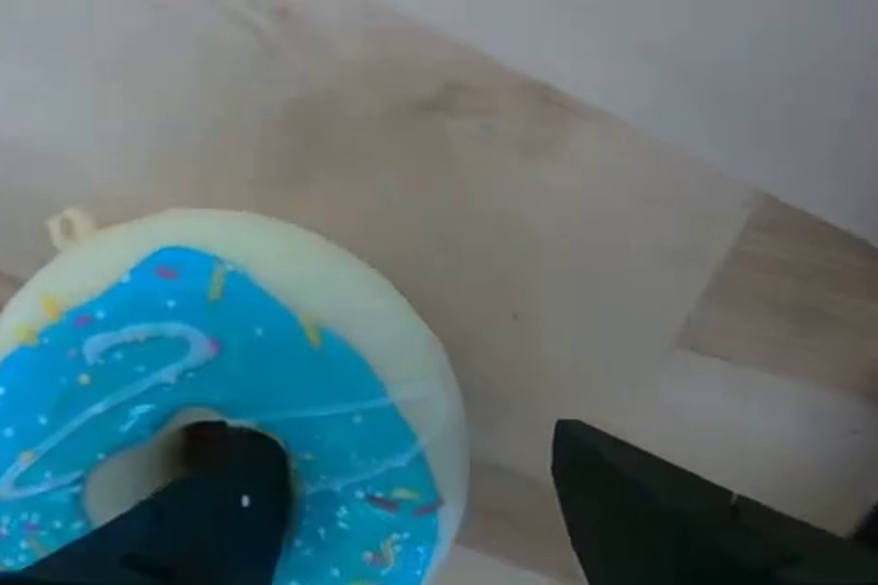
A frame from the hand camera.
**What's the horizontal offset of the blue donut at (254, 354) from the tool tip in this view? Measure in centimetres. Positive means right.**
-2.4

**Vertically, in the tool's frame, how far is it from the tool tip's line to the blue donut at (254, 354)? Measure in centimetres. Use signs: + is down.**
-2.8

